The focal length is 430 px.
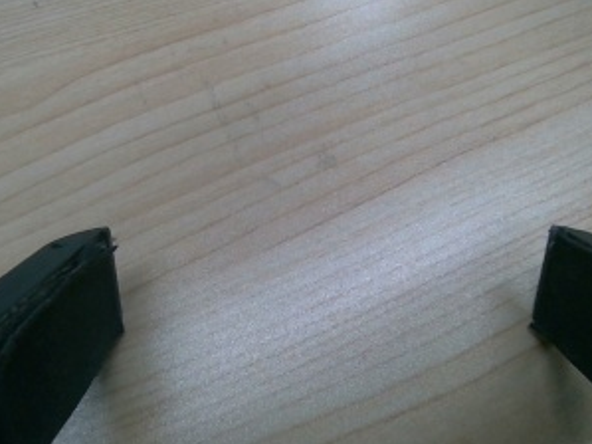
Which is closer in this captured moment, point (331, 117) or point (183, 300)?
point (183, 300)

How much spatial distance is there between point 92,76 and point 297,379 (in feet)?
0.349

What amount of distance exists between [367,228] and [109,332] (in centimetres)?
6.3

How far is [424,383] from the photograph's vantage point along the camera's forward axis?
0.305 feet

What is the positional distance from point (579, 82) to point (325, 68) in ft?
0.249

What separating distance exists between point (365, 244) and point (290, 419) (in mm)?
43

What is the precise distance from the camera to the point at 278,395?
0.299ft

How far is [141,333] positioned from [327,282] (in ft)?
0.145

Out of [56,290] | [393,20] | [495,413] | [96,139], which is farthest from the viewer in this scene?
[393,20]

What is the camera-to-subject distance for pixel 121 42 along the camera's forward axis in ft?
0.441

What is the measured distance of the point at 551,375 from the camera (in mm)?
94

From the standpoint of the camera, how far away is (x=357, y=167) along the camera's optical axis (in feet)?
0.380

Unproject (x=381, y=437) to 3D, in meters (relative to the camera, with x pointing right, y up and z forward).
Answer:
(0.017, -0.044, 0.088)

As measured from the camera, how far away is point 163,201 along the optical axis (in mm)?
111

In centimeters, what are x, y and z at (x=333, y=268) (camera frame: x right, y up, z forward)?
(0.9, -1.1, 10.4)

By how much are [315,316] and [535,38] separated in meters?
0.114

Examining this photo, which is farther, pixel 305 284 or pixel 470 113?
pixel 470 113

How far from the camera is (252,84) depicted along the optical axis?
0.128 metres

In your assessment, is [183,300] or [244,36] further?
[244,36]

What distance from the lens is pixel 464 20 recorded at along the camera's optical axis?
14.1 centimetres

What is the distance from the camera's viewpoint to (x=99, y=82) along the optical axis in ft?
0.417

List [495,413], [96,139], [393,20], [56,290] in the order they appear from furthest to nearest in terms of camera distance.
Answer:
1. [393,20]
2. [96,139]
3. [495,413]
4. [56,290]

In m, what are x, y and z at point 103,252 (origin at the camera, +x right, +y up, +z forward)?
(-0.036, -0.006, 0.079)
